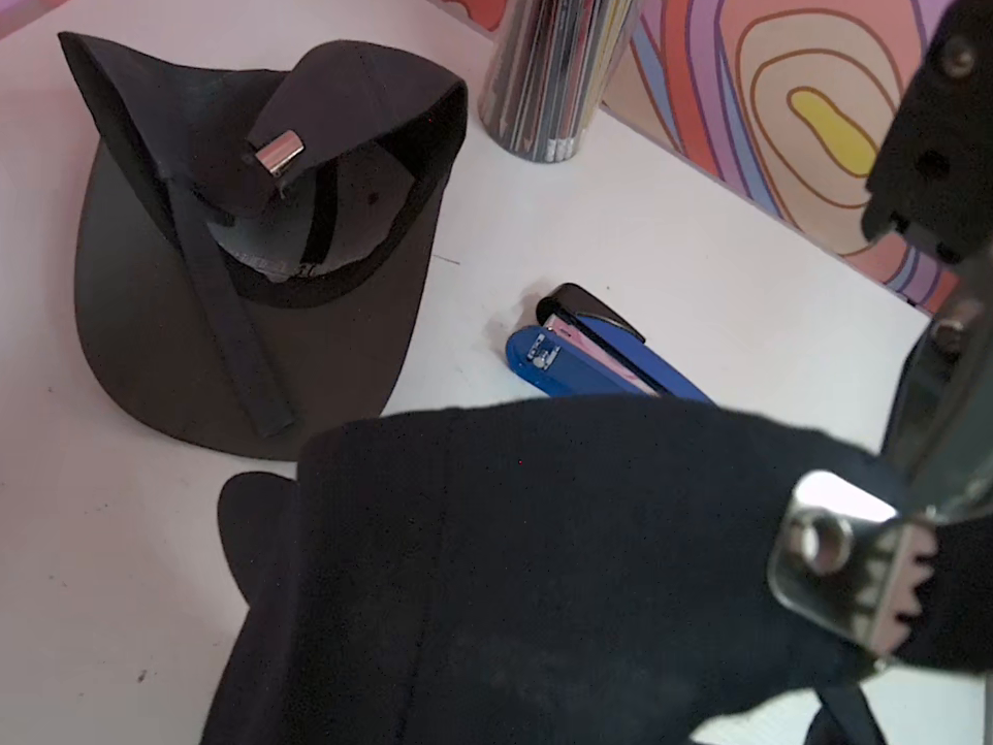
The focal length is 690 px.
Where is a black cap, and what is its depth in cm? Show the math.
Pixel: (265, 180)
Endpoints: (79, 243), (430, 253)
Size in the image = sqrt((430 - 79)**2 + (253 - 243)**2) = 351 px
Physical size ~ 17.5 cm
Distance = focal length * physical size / size in the image = 690 * 17.5 / 351 = 34.4 cm
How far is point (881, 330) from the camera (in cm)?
53.9
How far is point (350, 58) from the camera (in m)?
0.345
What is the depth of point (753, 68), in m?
0.563
